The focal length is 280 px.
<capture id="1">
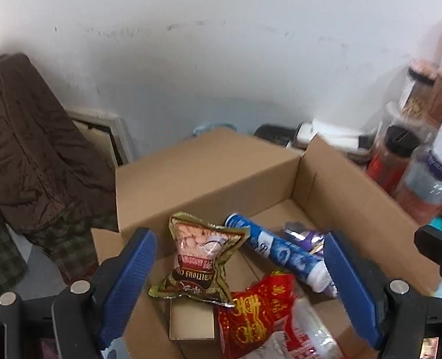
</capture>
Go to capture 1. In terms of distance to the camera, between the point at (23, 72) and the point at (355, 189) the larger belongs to the point at (23, 72).
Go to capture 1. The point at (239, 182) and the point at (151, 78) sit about 44 cm from each other.
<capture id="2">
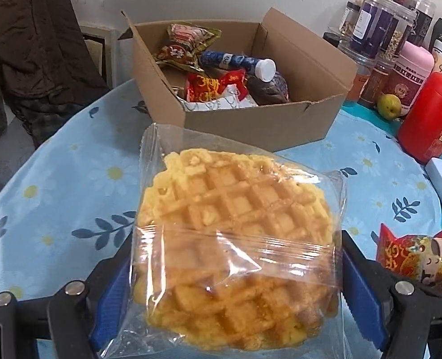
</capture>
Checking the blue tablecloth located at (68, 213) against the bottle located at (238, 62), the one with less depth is the blue tablecloth.
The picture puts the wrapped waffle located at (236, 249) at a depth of 9 cm.
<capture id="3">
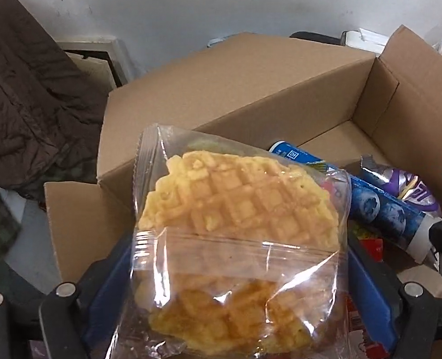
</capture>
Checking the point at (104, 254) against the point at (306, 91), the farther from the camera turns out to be the point at (306, 91).
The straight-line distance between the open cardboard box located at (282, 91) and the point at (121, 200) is 13 cm.
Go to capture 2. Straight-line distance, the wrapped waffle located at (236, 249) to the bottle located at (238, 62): 36 cm.
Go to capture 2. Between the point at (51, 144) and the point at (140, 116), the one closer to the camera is the point at (51, 144).
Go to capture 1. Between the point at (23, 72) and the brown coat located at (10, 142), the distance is 19 cm.
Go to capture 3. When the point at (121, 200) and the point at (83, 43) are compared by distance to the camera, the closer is the point at (121, 200).
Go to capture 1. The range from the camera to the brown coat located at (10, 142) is 50 cm.
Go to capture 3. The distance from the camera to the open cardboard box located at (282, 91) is 17 cm.
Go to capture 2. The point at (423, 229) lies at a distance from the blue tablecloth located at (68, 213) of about 41 cm.
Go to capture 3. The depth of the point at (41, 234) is 51 cm.
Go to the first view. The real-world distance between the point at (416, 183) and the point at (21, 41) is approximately 119 cm.
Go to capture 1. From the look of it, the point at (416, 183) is 29 cm from the camera.
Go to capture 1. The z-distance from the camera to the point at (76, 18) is 57 cm.
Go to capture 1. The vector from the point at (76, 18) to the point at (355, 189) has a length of 75 cm.
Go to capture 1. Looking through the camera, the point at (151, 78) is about 61 cm away.
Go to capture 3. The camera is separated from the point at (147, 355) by 8 cm.
